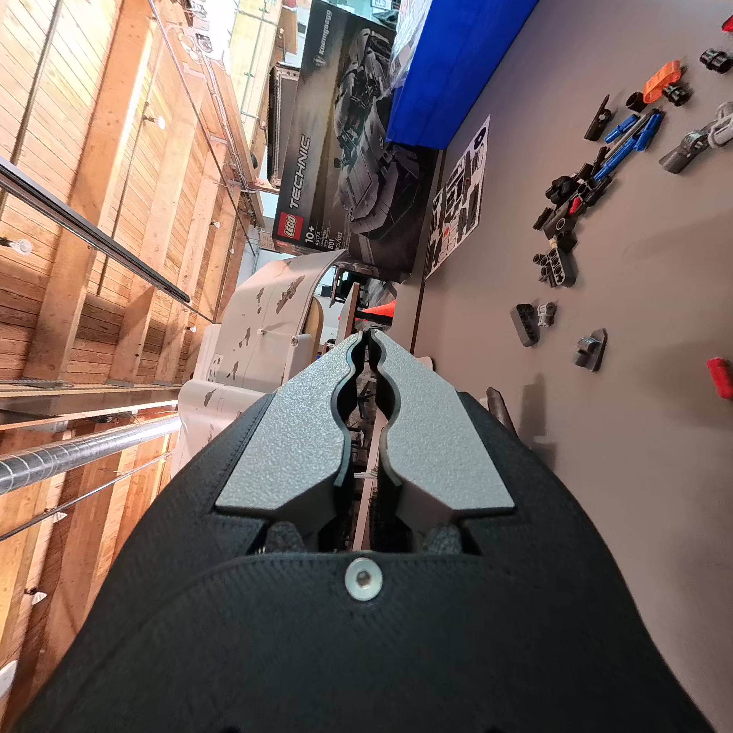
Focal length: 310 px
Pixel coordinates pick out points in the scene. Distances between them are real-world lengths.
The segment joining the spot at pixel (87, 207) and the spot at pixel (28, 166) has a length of 47.8 cm.
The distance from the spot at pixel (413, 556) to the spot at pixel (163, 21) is 565.7 cm.
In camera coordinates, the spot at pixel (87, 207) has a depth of 298.6 cm.
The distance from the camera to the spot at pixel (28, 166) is 252.2 cm.
